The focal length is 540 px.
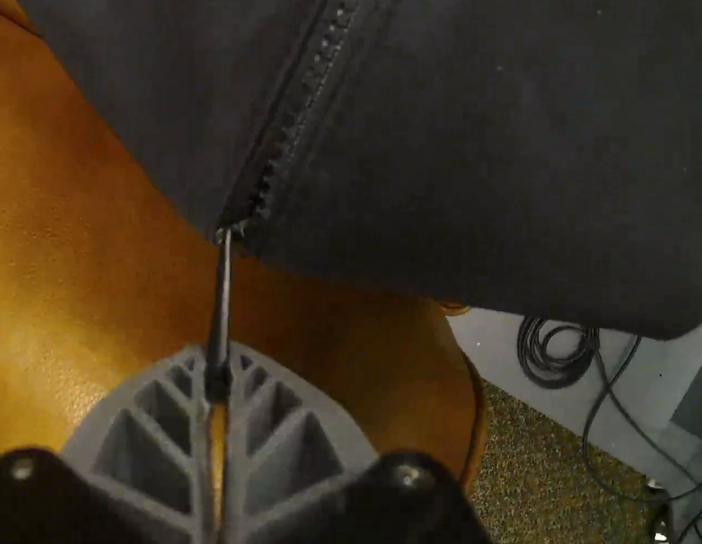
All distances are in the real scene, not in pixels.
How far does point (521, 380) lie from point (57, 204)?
721 mm

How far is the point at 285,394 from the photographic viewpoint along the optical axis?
4.12 inches

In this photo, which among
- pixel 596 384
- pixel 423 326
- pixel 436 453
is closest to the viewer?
pixel 436 453

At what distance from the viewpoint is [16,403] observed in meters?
0.185

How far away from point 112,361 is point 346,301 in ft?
0.333

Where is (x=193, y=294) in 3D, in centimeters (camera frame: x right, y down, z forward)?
(-6.1, 1.0, 21.0)

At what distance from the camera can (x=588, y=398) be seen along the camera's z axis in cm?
81.2

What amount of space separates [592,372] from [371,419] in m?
0.673

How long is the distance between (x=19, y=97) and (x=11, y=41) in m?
0.043

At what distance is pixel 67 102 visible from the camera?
22.2cm

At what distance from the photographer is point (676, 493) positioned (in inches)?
32.97

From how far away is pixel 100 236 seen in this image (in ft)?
0.669

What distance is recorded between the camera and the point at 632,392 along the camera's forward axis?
0.818m

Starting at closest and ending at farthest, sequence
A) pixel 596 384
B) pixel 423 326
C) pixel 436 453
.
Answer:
pixel 436 453 < pixel 423 326 < pixel 596 384

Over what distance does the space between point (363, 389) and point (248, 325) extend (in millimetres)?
55

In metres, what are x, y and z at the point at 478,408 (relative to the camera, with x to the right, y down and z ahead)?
(0.061, 0.065, 0.272)

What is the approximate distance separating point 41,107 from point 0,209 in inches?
2.16

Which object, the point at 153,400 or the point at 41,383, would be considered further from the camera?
the point at 41,383

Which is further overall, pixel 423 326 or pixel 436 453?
pixel 423 326

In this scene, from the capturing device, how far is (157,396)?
0.102m

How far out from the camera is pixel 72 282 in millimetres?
196

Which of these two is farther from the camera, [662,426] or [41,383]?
[662,426]

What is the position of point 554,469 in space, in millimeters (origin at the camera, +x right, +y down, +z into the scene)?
(313, 300, 868)
